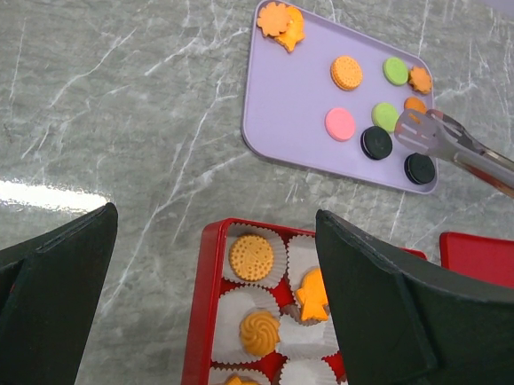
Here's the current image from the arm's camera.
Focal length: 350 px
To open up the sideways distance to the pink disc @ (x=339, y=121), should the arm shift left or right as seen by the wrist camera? left
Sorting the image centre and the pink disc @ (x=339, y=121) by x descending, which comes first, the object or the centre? the object
